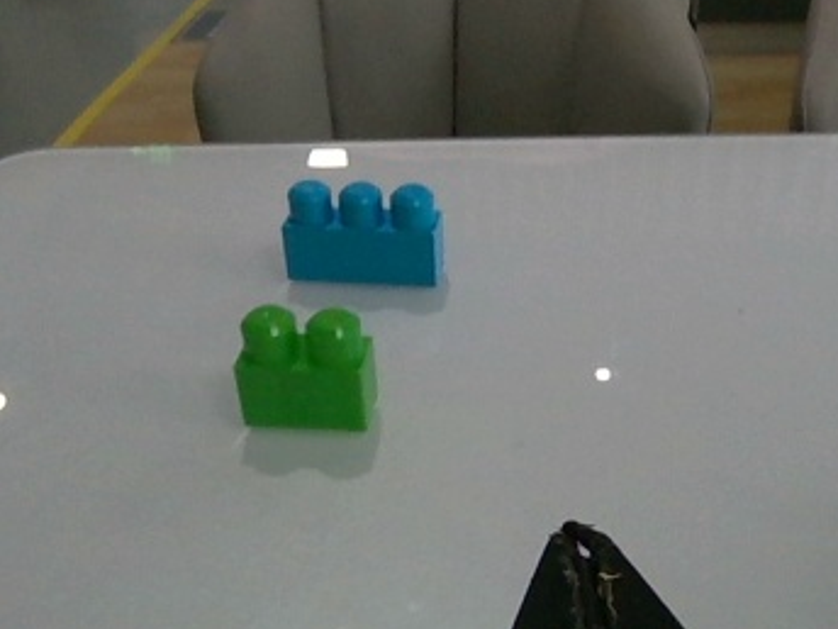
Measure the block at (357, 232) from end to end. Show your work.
Physical size: about 9.8 cm
Opposite edges: (283, 231), (441, 235)
Apparent size = sqrt((441 - 283)^2 + (235 - 231)^2) = 158 px
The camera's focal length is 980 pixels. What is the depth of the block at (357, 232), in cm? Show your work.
Depth = focal length * physical size / apparent size = 980 * 9.8 / 158 = 60.8 cm
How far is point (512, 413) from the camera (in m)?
0.507
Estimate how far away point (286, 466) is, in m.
0.475
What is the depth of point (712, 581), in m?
0.409
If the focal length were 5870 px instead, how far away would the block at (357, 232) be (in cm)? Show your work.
Depth = focal length * physical size / apparent size = 5870 * 9.8 / 158 = 364.1 cm
